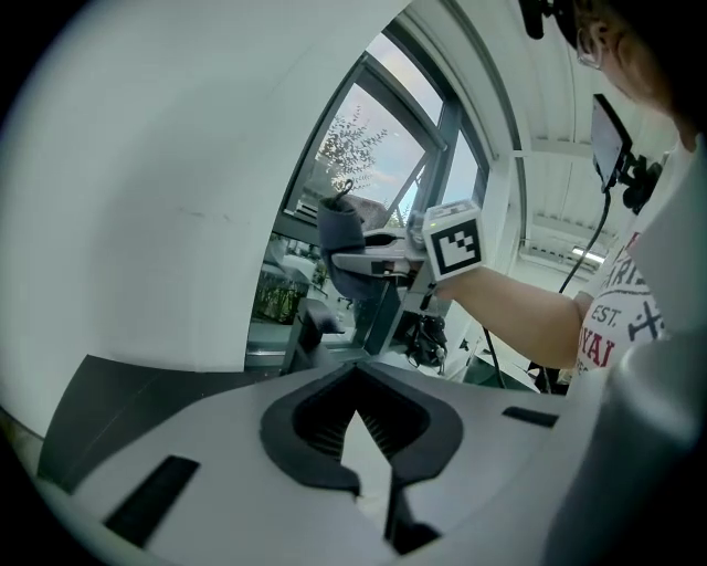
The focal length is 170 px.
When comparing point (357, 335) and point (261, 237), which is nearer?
point (261, 237)

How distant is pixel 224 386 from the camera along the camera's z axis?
0.729ft

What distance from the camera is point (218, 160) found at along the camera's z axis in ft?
0.575

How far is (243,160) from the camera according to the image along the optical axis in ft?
0.646

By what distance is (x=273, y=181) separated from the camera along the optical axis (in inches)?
9.24

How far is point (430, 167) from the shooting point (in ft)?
2.847

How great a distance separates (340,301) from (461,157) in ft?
5.000

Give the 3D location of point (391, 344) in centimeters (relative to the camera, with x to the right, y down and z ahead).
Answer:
(31.9, 53.6, 135.5)

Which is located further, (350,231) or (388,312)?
(388,312)

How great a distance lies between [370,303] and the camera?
43.21 inches

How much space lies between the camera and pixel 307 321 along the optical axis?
9.63 inches

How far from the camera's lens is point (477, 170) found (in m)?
1.330

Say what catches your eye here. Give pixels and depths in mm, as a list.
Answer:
- faucet [306, 324]: 246 mm
- cloth [340, 249]: 219 mm

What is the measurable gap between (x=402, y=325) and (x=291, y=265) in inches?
44.85

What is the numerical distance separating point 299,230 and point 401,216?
57.8 centimetres

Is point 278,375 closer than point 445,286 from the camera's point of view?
No

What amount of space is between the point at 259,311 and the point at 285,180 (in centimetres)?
68.2

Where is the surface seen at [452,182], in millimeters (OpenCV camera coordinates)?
(768, -774, 1085)
